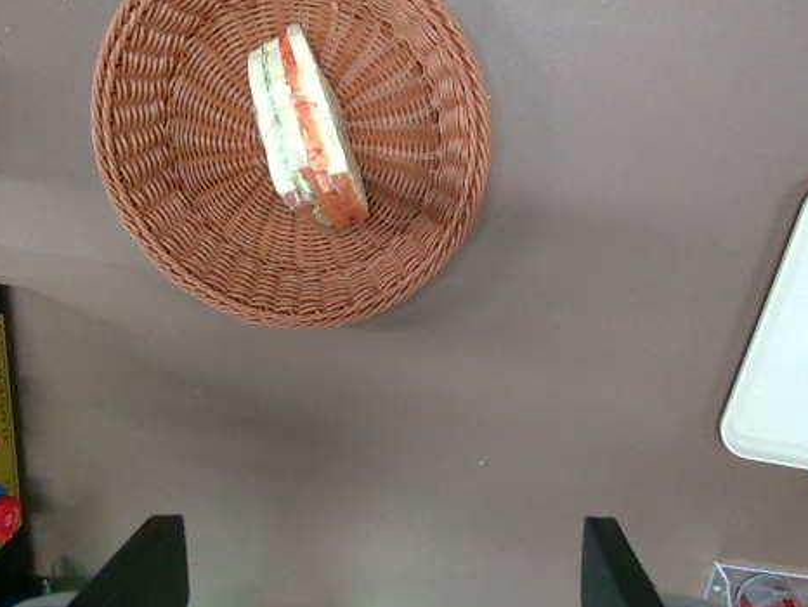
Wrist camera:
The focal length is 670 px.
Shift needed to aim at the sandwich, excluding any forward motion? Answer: Left: 0.073 m; up: 0.122 m.
